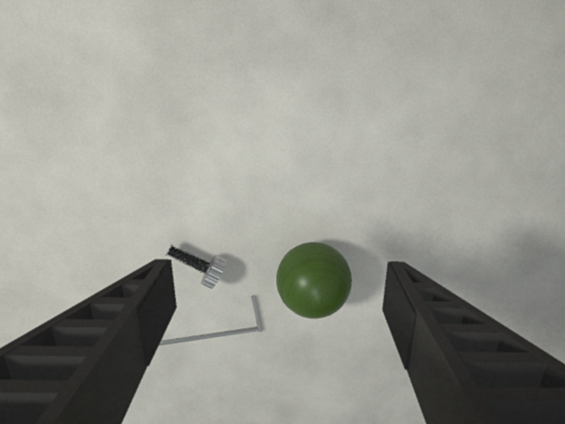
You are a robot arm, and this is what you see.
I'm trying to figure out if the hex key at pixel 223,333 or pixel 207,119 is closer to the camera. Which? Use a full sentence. In this photo, of the hex key at pixel 223,333 and pixel 207,119, the one closer to the camera is pixel 207,119.
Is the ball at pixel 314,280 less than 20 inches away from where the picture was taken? yes
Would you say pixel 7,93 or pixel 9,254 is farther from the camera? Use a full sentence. Checking pixel 7,93 against pixel 9,254, the farther from the camera turns out to be pixel 9,254.
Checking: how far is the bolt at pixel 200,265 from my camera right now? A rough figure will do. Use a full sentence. The bolt at pixel 200,265 is at a depth of 9 inches.
